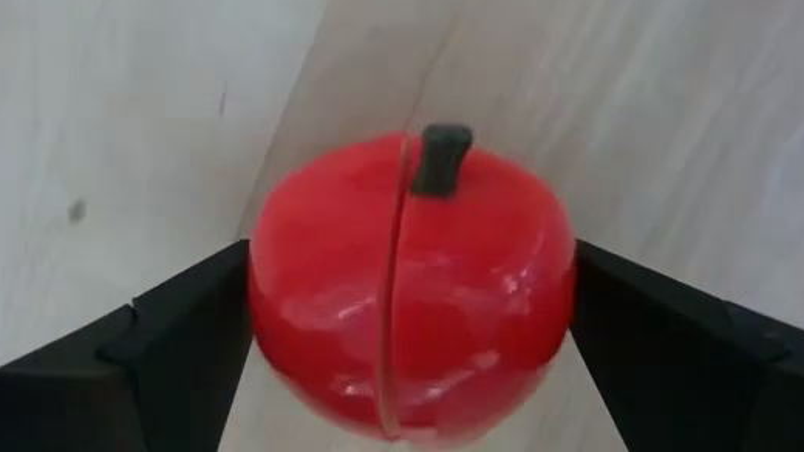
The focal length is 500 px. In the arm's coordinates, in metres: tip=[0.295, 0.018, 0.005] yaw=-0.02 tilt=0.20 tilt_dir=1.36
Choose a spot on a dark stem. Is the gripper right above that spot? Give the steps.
Dark stem: pixel (444, 160)
Going straight down, the gripper lands at: (413, 265)
Error right in the image ≈ 0.002 m
Error up in the image ≈ 0.026 m
Image right, in the arm's axes = (cos(yaw), sin(yaw)) = (cos(-0.02), sin(-0.02)) = (1.000, -0.020)
Image up, in the arm's axes = (-sin(yaw), cos(yaw)) = (0.020, 1.000)
Move = error right × image right + error up × image up = 0.002 × (1.000, -0.020) + 0.026 × (0.020, 1.000) = (0.003, 0.026) m
New position = tip + move = (0.295, 0.018) + (0.003, 0.026) = (0.298, 0.044) m
Length of the move = √(0.003² + 0.026²) = 0.026 m
Lined up (within 0.02 m)? 0.026 ≥ 0.02, so no
